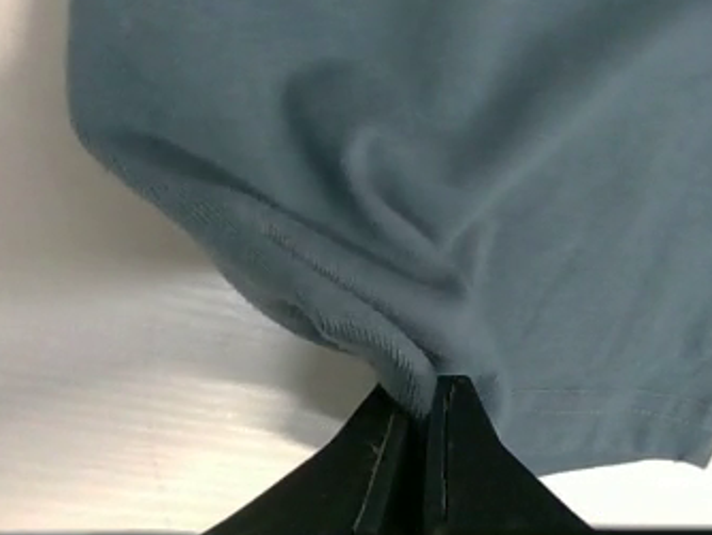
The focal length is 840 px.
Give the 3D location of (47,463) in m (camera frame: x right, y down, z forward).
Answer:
(-0.055, 0.035, 0.152)

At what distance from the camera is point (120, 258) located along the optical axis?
0.451 feet

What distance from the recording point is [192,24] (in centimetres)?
12.1

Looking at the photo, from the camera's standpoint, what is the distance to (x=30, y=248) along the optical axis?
13.2 cm

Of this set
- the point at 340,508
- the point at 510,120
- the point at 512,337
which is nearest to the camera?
the point at 340,508

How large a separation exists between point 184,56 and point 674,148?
0.332 feet

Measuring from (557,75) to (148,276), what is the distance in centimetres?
7.9

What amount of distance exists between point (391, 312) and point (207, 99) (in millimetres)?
48

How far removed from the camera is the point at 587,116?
0.497ft

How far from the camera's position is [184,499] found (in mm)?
169

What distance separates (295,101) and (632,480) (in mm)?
153

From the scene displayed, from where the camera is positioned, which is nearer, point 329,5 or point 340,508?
point 340,508

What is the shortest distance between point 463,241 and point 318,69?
0.145ft

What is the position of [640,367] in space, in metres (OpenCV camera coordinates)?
(0.070, 0.024, 0.195)

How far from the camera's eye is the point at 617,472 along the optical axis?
219mm

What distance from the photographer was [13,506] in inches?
6.06

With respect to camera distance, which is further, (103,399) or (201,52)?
(103,399)

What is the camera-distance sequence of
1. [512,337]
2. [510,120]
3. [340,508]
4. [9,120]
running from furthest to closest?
[512,337], [510,120], [9,120], [340,508]

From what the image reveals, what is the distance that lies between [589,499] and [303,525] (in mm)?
163

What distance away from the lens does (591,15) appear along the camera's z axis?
0.145 meters

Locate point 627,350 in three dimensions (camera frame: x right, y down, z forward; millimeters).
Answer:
(65, 20, 191)

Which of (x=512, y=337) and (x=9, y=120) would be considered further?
(x=512, y=337)

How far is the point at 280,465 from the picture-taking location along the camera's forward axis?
0.173 metres
